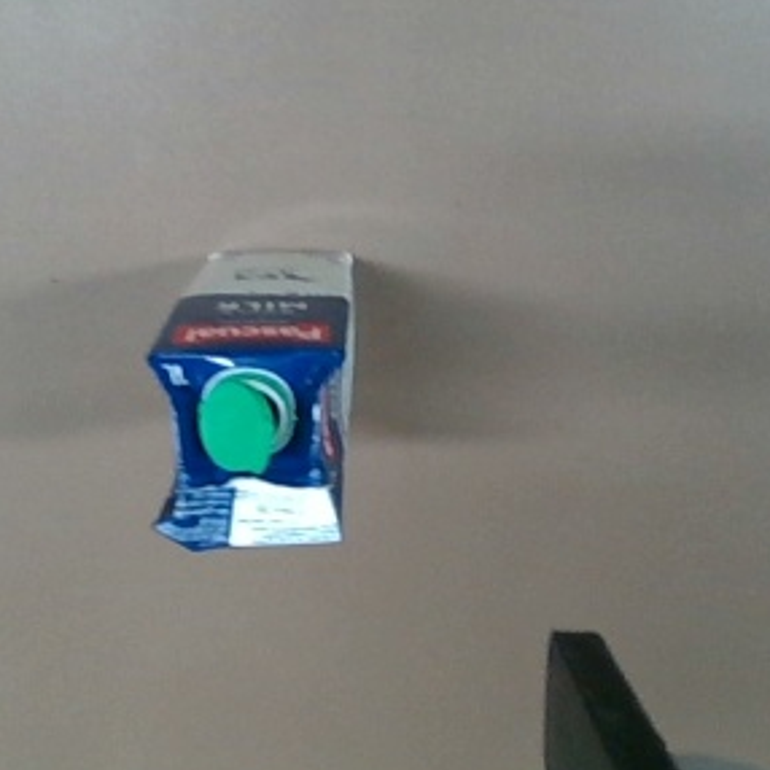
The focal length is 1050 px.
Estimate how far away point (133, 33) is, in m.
0.529
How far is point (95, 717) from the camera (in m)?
0.622
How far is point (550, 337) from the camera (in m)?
0.558
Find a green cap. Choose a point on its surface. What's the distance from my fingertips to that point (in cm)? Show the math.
Where the fingertips would meet: pixel (241, 688), depth ≈ 16.4 cm
Green cap: pixel (249, 405), depth ≈ 35.6 cm
Ahead = object depth - fingertip depth = 35.6 - 16.4 = 19.2 cm
Right of the fingertips ≈ -0.9 cm
Down from the fingertips ≈ -2.5 cm
Total distance = √(ahead² + right² + down²) = √(19.2² + (-0.9)² + (-2.5)²) = 19.4 cm
